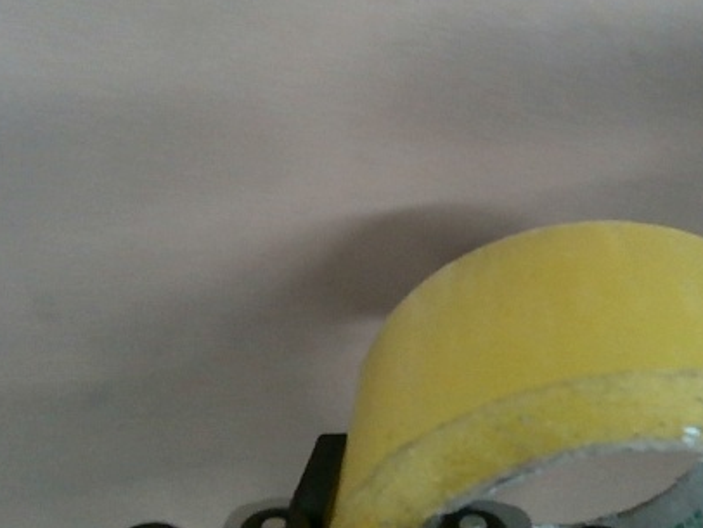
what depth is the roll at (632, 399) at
4.1 inches
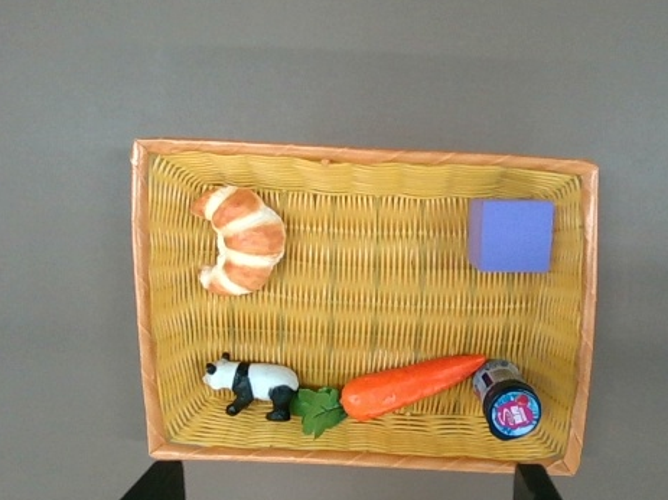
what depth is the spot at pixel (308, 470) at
22.3 inches
